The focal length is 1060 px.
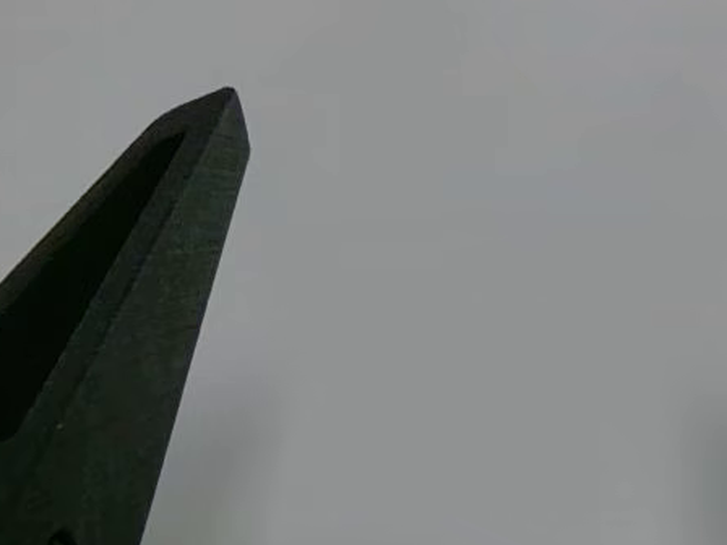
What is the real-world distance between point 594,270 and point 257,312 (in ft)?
0.247

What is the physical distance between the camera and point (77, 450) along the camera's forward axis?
0.273ft

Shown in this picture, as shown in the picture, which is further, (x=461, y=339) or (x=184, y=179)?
(x=461, y=339)

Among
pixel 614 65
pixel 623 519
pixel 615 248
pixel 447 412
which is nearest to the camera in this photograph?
pixel 623 519

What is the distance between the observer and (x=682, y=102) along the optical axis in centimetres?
26.9

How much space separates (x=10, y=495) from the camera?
2.95 inches

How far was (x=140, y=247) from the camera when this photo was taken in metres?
0.097

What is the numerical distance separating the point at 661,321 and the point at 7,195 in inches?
6.34

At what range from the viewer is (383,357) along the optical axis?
0.228 meters

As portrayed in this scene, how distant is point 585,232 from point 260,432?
0.279ft

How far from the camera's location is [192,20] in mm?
317

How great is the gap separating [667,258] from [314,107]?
0.104 m

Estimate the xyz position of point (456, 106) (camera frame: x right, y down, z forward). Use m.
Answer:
(0.025, -0.044, 0.278)

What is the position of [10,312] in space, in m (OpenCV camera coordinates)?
(-0.027, 0.003, 0.091)

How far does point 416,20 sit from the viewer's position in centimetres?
30.6

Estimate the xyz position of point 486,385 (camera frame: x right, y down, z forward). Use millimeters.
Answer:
(26, 23, 220)

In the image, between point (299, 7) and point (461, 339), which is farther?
point (299, 7)

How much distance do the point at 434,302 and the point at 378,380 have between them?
0.023 metres

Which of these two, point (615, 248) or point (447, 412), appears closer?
point (447, 412)

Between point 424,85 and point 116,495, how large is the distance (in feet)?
0.688

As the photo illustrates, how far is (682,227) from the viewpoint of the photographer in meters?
0.240

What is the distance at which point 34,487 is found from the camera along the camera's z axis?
7.7 centimetres

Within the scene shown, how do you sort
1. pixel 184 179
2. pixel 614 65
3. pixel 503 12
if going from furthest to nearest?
pixel 503 12 → pixel 614 65 → pixel 184 179
